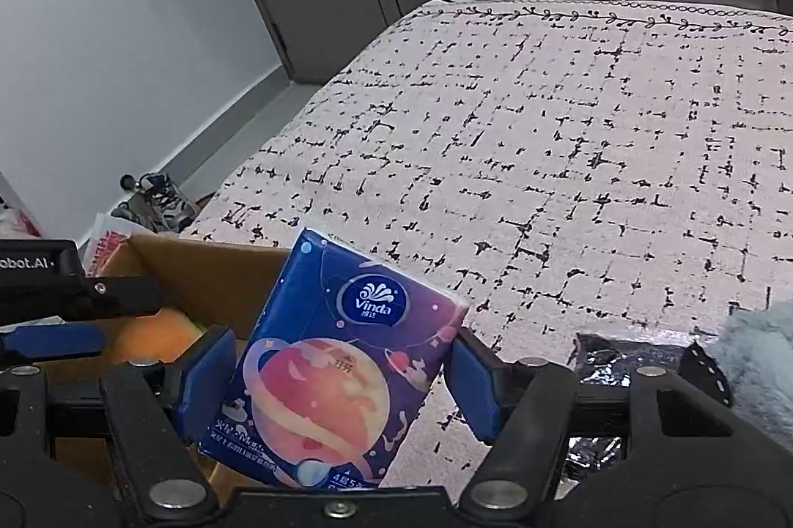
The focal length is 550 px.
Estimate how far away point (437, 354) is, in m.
0.122
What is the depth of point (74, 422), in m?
0.082
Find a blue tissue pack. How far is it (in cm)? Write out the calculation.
Location: (338, 367)
Edge pixels: (251, 337), (415, 416)
Apparent span = √((415 - 251)² + (416 - 337)²) = 182 px
Actual span ≈ 4.2 cm
Depth = focal length · actual span / apparent span = 550 · 4.2 / 182 = 12.7 cm
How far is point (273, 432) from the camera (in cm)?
11.5
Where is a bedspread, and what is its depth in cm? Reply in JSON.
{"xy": [623, 169], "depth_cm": 34.2}
